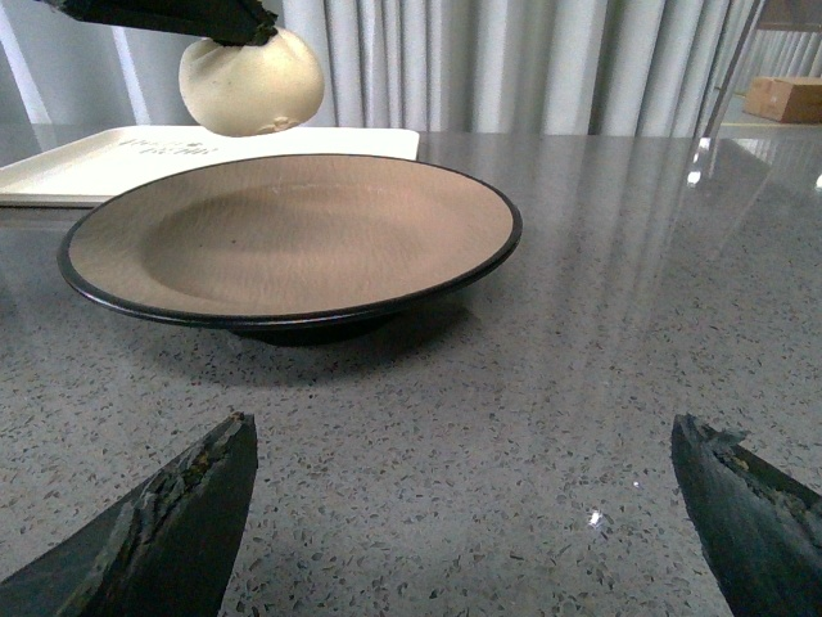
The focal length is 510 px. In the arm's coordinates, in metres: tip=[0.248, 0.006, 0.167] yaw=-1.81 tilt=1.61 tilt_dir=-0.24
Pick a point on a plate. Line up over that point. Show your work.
Plate: at (303, 241)
Spot straight below the gripper: below the image
Gap right in the image ≈ -0.076 m
Gap up in the image ≈ 0.218 m
Image right, in the arm's axes = (cos(yaw), sin(yaw)) = (cos(-1.81), sin(-1.81)) = (-0.237, -0.972)
Image up, in the arm's axes = (-sin(yaw), cos(yaw)) = (0.972, -0.237)
Move = gap right × image right + gap up × image up = -0.076 × (-0.237, -0.972) + 0.218 × (0.972, -0.237) = (0.230, 0.022) m
New position = tip + move = (0.248, 0.006) + (0.230, 0.022) = (0.478, 0.028) m
Distance to move = √(0.230² + 0.022²) = 0.231 m
Lined up already (within 0.02 m)? 0.231 ≥ 0.02, so no
